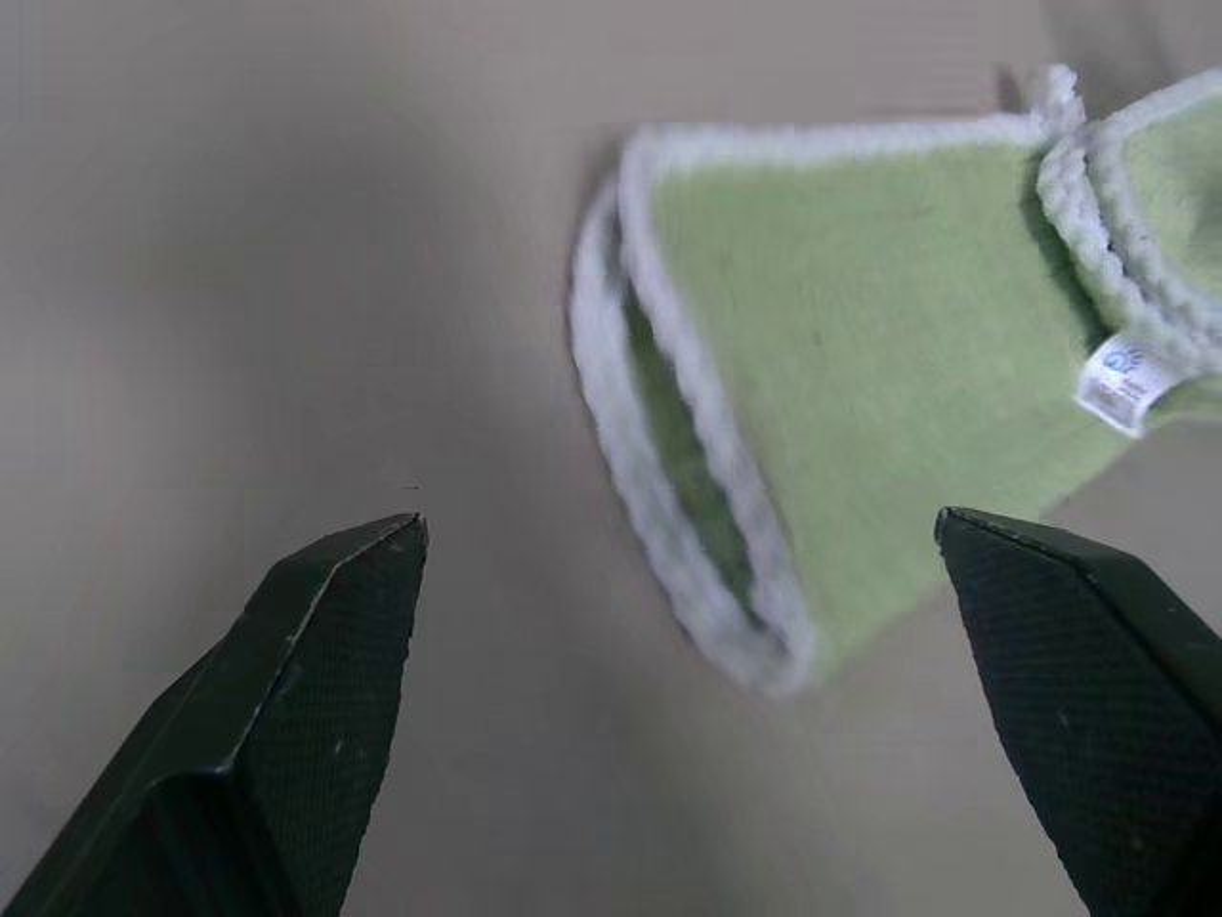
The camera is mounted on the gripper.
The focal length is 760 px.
Q: Tell me how wide the small white tag is. In m, please. Digits only.
A: 0.023
Q: In this picture, how far from the camera is the small white tag (m)? Digits only.
A: 0.226
